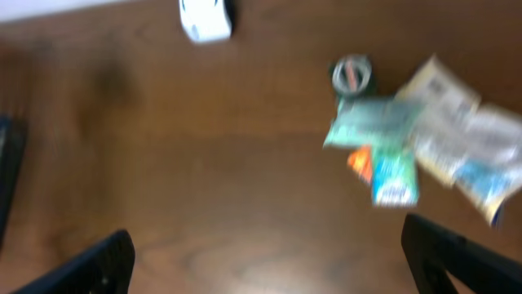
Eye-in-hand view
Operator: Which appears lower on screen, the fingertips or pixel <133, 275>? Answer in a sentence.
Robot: In the picture, pixel <133, 275> appears lower than the fingertips.
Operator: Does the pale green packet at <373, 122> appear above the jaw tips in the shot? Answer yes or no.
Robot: Yes.
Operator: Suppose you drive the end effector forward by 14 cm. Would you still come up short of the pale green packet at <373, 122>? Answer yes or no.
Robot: yes
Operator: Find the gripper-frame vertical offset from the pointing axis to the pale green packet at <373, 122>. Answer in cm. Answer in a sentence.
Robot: Move the gripper 5.1 cm down.
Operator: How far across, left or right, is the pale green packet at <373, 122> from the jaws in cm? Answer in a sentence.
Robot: I'd say 15.8 cm right.
